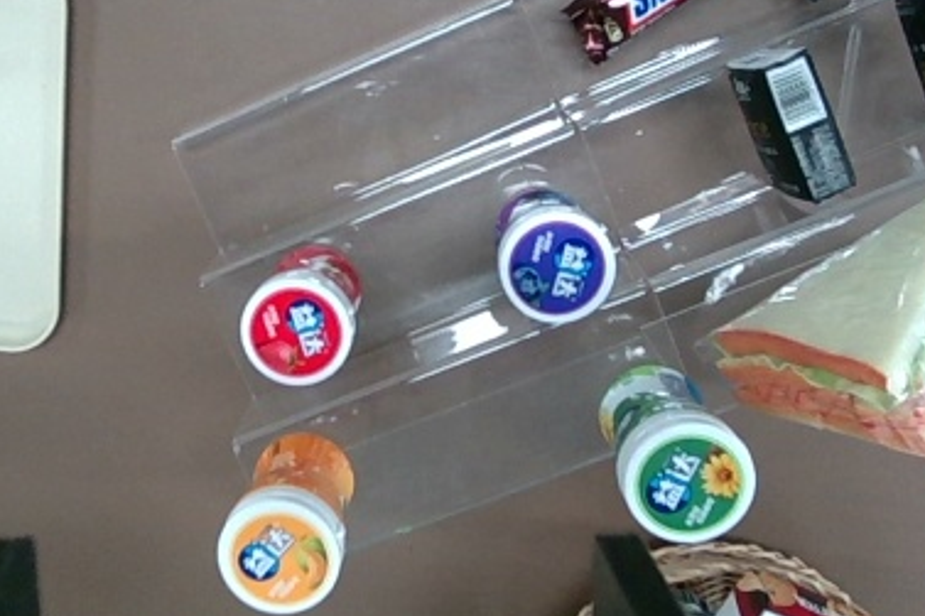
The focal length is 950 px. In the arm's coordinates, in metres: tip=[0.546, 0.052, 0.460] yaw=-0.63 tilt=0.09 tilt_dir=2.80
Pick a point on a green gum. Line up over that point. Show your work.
Green gum: pixel (685, 462)
Where the gripper would land: (435, 192)
Error right in the picture ≈ 0.113 m
Error up in the picture ≈ -0.087 m
Picture right, in the arm's axes = (cos(yaw), sin(yaw)) = (cos(-0.63), sin(-0.63)) = (0.808, -0.589)
Picture up, in the arm's axes = (-sin(yaw), cos(yaw)) = (0.589, 0.808)
Move = error right · picture right + error up · picture up = 0.113 · (0.808, -0.589) + (-0.087) · (0.589, 0.808) = (0.040, -0.137) m
New position = tip + move = (0.546, 0.052) + (0.040, -0.137) = (0.586, -0.085) m
Length of the move = √(0.040² + (-0.137)²) = 0.143 m
Lined up before moving (within 0.02 m)? 0.143 ≥ 0.02, so no
